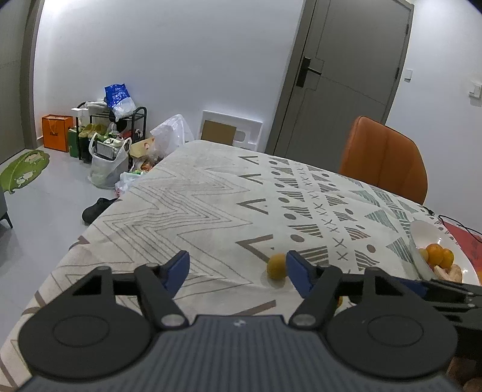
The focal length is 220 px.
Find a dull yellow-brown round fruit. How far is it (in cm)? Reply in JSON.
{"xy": [276, 263], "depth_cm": 21.0}
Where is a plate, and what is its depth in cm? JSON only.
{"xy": [424, 233], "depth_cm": 31.6}
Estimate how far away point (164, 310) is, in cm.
6.4
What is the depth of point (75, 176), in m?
1.443
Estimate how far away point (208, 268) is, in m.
0.204
